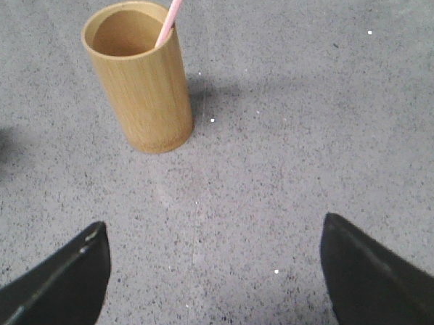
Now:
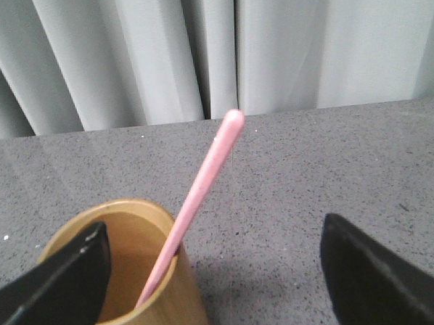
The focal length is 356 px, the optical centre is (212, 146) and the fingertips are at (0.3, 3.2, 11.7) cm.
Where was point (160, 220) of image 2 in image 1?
[160, 15]
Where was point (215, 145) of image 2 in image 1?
out of view
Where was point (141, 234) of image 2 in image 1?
[146, 30]
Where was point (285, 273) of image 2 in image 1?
[243, 83]
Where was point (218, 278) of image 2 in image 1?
[196, 86]
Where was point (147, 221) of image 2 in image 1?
[150, 17]
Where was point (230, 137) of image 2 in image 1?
out of view
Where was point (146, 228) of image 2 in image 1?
[149, 24]
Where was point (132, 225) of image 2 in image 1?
[139, 22]
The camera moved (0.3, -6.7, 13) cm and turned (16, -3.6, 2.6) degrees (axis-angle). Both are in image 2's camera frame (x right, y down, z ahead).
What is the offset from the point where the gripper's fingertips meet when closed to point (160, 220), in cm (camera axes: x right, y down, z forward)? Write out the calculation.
Same point in image 1: (160, 15)
Lens distortion: small
With the camera's turn undone = (160, 15) rotated by (-16, 3.6, -2.6) degrees = (182, 122)
Disparity in y = 122 - 220 = -98 px
Pixels from centre = 122 - 146 = -24 px
Depth = (focal length * move down - pixels from centre * move ahead) / disparity = (356 * (-6.7) - (-24) * 13) / (-98) = (-2385.2 - (-312)) / (-98) = -2073.2 / (-98) = 21.2 cm
Right of the camera = (x - centre x) * depth / focal length = (160 - 212) * 21.2 / 356 = -3.1 cm
Down from the camera = (y - centre y) * depth / focal length = (220 - 146) * 21.2 / 356 = 4.4 cm
From the fingertips = (right, down, depth) - fingertips = (-3.1, 4.4, 21.2) - (0.3, 3.2, 11.7) = (-3.4, 1.2, 9.5) cm
Between the fingers? no
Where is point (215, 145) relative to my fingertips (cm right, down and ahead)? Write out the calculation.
Same point in image 1: out of view, so can't triangulate
Depth by eye ≈ 13.7 cm
Right of the camera = (x - centre x) * depth / focal length = (215 - 212) * 13.7 / 356 = 0.1 cm
Down from the camera = (y - centre y) * depth / focal length = (145 - 146) * 13.7 / 356 = 0.0 cm
From the fingertips = (right, down, depth) - fingertips = (0.1, 0.0, 13.7) - (0.3, 3.2, 11.7) = (-0.2, -3.2, 2.0) cm
Between the fingers? no
